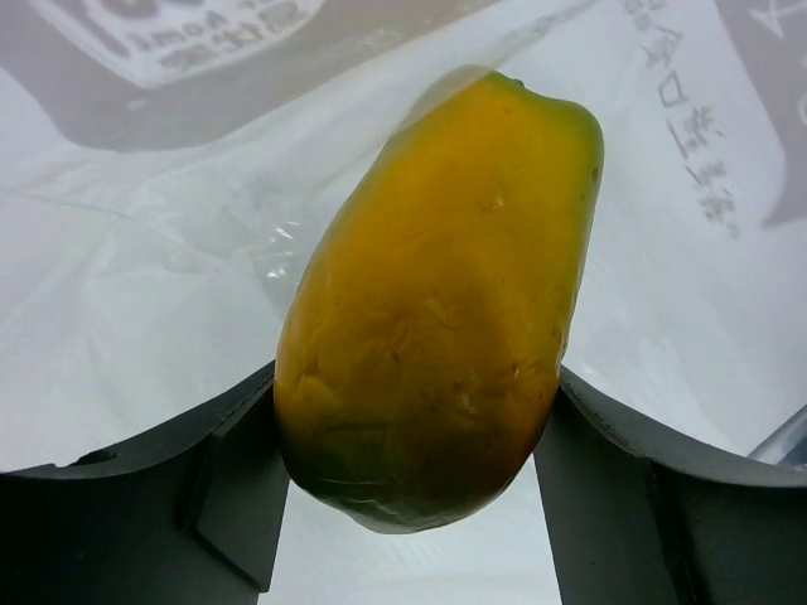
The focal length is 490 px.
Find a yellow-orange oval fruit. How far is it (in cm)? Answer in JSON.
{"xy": [435, 296], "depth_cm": 9.1}
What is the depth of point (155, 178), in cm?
24.5
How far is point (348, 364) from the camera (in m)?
0.093
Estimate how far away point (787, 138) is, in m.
0.298
